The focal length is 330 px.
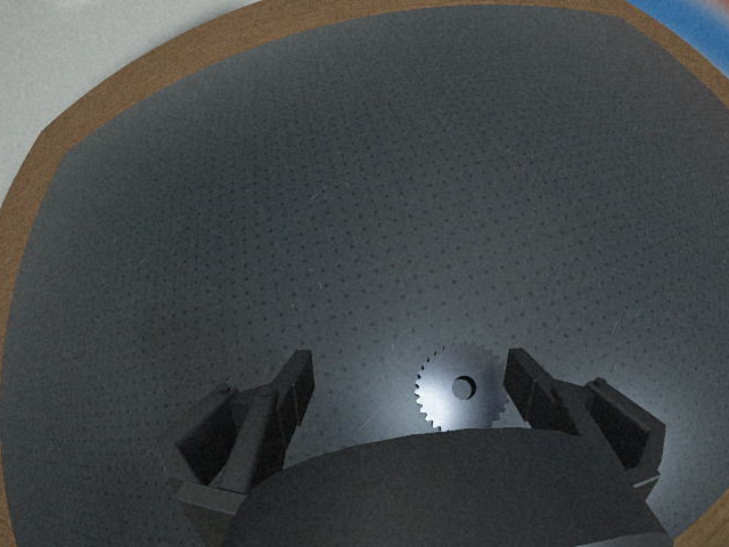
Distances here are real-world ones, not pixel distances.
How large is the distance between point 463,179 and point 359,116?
111 millimetres

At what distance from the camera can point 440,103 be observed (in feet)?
0.84

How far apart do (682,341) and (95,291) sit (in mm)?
468

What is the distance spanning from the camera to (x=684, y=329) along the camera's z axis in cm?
14.1

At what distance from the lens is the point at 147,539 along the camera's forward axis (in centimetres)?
13.4

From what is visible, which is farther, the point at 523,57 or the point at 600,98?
the point at 523,57

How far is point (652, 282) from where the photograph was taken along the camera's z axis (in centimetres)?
16.0

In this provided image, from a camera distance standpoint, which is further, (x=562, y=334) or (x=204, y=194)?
(x=204, y=194)

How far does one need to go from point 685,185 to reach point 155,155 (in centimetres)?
53.9

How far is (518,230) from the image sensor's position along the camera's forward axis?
0.19 meters

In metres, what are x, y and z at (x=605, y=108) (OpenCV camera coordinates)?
(0.241, -0.167, 0.234)

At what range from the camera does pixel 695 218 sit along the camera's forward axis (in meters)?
0.17

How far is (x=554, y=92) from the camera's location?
250mm

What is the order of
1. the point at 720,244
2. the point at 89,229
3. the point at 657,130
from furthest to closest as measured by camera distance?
the point at 89,229, the point at 657,130, the point at 720,244

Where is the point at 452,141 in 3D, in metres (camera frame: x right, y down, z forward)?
(0.068, -0.102, 0.232)

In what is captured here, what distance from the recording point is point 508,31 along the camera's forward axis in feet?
1.04

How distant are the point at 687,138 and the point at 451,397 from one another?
0.38m
